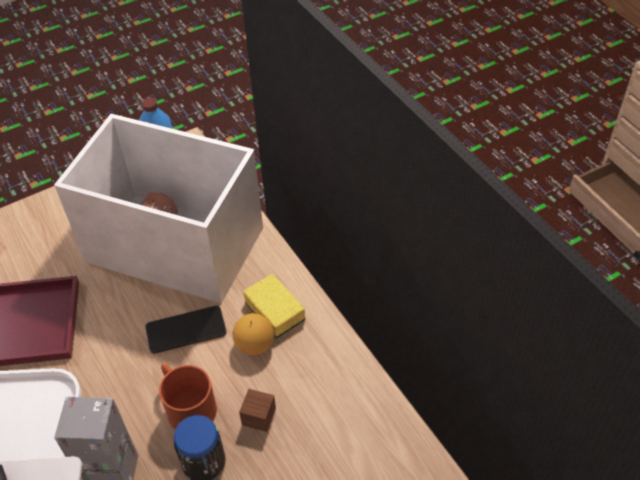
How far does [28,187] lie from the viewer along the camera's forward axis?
9.798 feet

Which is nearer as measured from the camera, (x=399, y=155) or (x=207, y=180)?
(x=399, y=155)

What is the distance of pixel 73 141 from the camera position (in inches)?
123.49

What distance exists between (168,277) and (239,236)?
0.510 ft

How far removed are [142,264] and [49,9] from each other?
8.374 ft

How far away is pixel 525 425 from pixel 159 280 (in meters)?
0.72

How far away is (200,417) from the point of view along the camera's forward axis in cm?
129.6

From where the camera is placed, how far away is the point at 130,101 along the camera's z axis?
3277 mm

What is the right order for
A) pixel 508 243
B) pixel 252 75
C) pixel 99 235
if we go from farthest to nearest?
1. pixel 252 75
2. pixel 99 235
3. pixel 508 243

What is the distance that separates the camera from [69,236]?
5.503 ft

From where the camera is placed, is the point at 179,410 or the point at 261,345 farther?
the point at 261,345

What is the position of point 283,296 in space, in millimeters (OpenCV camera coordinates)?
(-67, 104, 1520)

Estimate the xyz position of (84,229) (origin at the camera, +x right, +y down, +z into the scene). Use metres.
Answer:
(-0.440, -0.020, 1.540)

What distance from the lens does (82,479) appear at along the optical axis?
1.29 meters

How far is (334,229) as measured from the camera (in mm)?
1822

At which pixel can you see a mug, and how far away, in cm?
(186, 393), 143.3 cm

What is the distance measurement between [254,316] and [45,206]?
57.4 centimetres

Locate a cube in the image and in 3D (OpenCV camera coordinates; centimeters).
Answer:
(257, 410), at (-10.3, 28.2, 136.1)

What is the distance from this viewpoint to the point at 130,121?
156.8cm
